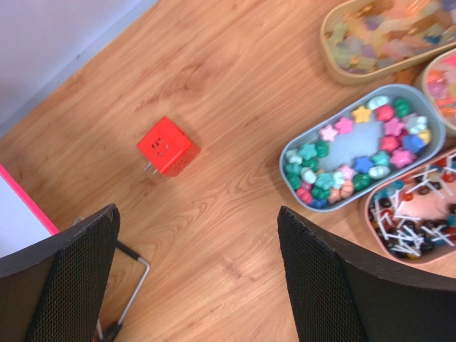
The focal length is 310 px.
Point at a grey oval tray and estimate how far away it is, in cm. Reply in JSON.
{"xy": [358, 144], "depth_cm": 41.1}
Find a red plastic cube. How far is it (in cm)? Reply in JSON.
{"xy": [166, 146], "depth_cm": 42.3}
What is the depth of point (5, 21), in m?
0.44
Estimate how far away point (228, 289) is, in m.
0.45
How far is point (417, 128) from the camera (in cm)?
36.9
